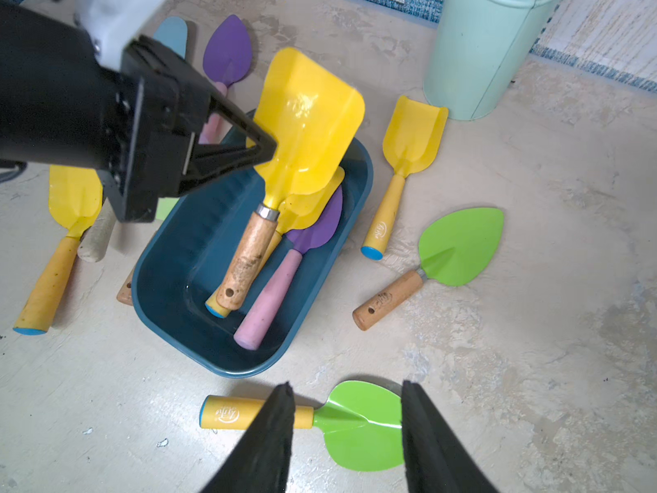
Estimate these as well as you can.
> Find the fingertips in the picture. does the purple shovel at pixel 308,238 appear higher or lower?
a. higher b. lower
a
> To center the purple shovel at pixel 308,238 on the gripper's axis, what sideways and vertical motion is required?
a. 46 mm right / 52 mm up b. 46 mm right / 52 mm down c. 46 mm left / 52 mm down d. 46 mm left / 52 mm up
c
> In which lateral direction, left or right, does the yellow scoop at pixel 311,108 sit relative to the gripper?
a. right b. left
b
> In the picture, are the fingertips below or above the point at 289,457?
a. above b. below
a
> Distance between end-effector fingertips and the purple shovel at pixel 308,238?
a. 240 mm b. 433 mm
a
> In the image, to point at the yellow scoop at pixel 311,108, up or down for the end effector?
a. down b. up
b
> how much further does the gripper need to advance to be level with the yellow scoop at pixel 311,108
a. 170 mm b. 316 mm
a
